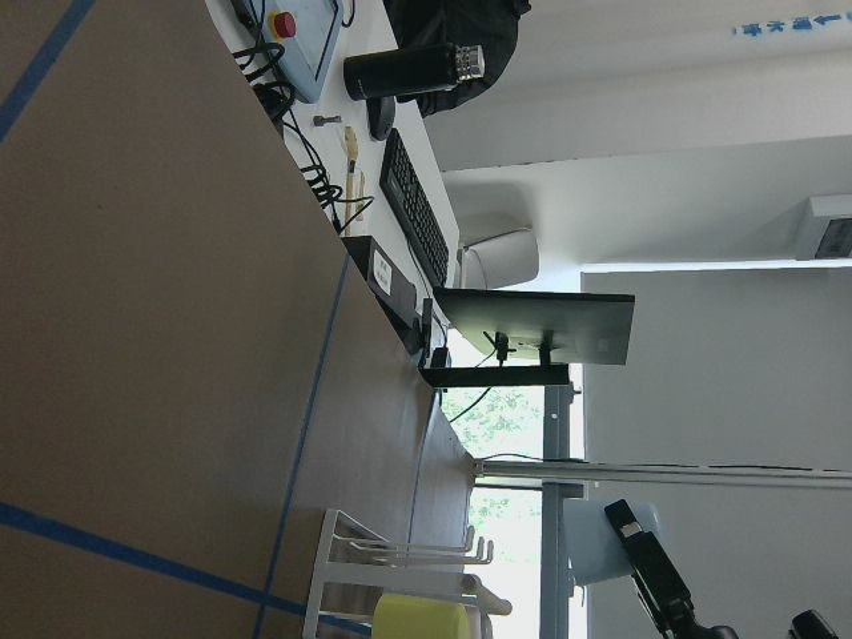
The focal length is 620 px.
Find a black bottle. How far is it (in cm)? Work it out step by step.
Position in the image: (433, 67)
Opposite edges: (345, 79), (484, 61)
Apparent size = sqrt((484 - 345)^2 + (79 - 61)^2) = 140 px
Physical size: about 22.9 cm
Distance = focal length * physical size / apparent size = 620 * 22.9 / 140 = 101.4 cm
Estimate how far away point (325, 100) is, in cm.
95.0
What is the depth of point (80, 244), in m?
0.376
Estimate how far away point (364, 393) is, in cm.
80.3
